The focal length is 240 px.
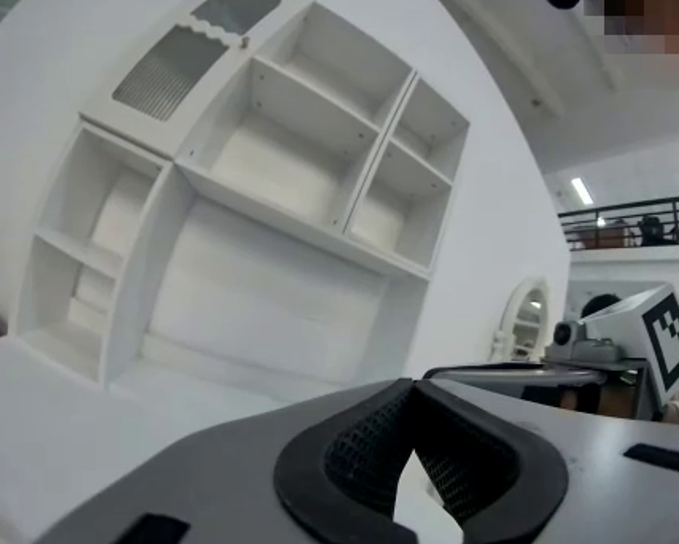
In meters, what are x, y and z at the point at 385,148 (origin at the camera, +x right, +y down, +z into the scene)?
(0.114, -0.340, 0.606)

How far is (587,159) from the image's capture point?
9.658 feet

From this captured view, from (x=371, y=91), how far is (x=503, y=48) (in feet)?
13.782

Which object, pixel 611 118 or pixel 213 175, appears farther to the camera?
pixel 611 118

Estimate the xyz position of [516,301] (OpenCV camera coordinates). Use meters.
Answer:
(0.978, 0.180, 1.107)

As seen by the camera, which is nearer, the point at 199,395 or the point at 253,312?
the point at 199,395

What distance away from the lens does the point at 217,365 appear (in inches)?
27.41

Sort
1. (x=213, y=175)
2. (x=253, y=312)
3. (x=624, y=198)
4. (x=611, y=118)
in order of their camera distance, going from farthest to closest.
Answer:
(x=624, y=198) > (x=611, y=118) > (x=253, y=312) > (x=213, y=175)

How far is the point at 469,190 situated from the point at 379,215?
527 mm

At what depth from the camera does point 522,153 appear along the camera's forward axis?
3.902 ft

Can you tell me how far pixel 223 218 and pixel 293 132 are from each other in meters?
0.358

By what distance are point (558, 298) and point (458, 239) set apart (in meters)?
1.264

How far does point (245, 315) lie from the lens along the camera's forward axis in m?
0.736

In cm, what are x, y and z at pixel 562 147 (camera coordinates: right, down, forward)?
(423.6, -254.3, 306.4)

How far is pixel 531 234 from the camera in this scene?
1.205 m

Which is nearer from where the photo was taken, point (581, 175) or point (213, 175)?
point (213, 175)

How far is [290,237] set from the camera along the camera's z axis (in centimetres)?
77.7

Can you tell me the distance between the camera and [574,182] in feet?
11.211

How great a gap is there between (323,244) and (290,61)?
27.69 inches

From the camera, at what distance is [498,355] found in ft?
3.531

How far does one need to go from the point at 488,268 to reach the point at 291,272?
940mm

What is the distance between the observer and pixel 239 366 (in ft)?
2.368

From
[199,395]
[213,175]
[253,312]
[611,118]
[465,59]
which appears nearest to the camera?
[213,175]
